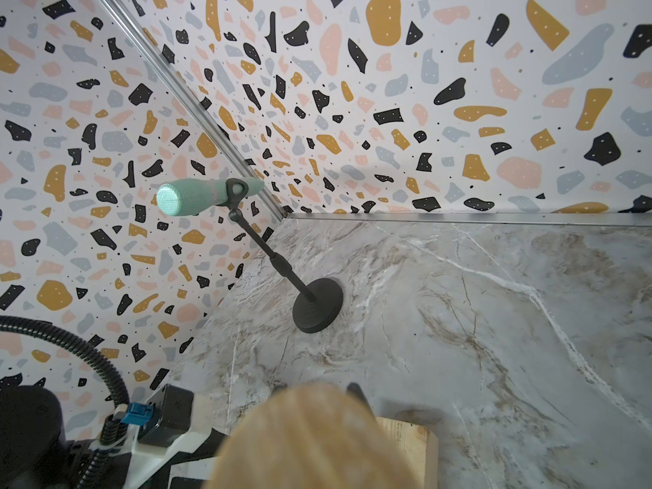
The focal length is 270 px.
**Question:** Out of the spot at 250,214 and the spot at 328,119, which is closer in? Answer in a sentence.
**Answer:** Weighing the spot at 250,214 against the spot at 328,119 for camera distance, the nearer is the spot at 328,119.

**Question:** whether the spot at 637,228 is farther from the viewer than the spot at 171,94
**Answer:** nope

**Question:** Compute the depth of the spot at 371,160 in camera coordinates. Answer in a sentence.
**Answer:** The z-distance from the camera to the spot at 371,160 is 23.0 inches.

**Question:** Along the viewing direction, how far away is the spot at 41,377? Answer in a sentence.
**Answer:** The spot at 41,377 appears at a camera distance of 23.6 inches.

